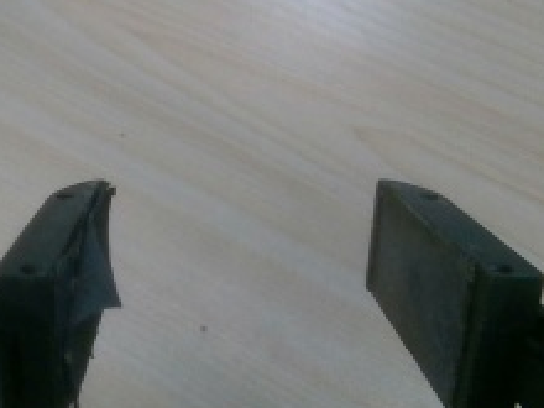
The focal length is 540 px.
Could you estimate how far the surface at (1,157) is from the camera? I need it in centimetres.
Approximately 17.7 centimetres.

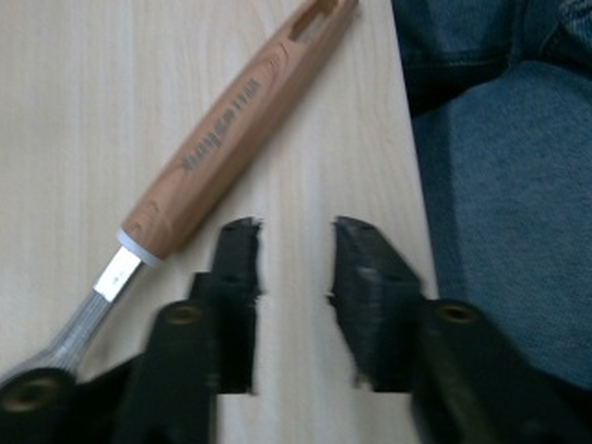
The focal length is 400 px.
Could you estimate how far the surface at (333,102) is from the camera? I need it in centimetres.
Approximately 15.4 centimetres.

